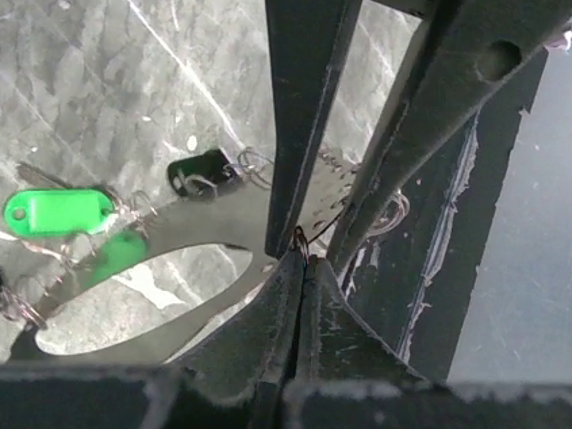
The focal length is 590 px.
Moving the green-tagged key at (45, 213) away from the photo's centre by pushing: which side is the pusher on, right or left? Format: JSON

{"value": "right"}

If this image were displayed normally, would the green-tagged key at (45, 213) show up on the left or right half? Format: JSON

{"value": "left"}

